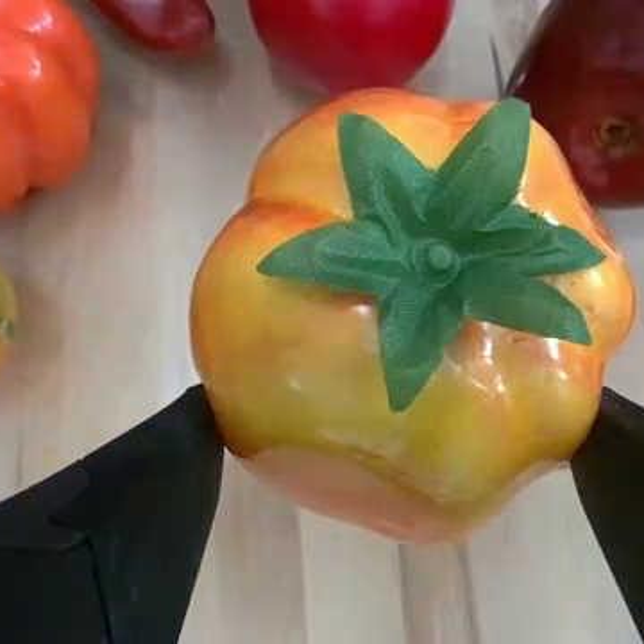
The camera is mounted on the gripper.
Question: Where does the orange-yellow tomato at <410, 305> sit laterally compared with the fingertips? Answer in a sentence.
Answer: That's 0.3 cm to the left.

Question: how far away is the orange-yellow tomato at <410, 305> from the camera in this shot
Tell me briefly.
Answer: 8.0 cm or so.

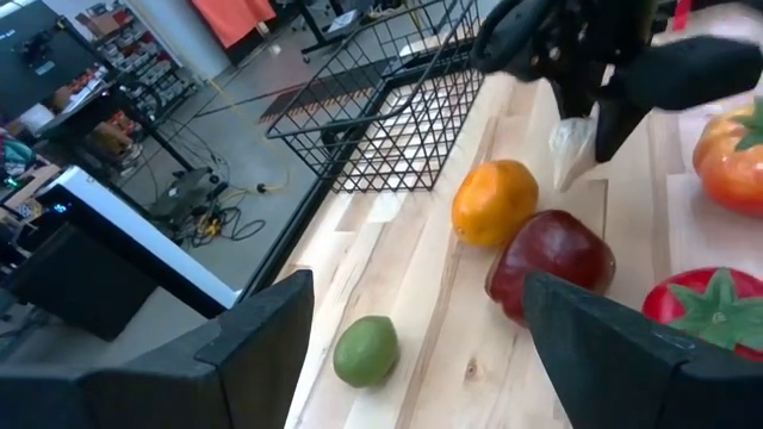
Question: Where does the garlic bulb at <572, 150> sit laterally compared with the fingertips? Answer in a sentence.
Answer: That's 13.7 cm to the right.

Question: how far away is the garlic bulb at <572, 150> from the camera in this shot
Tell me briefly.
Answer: 30.3 cm or so.

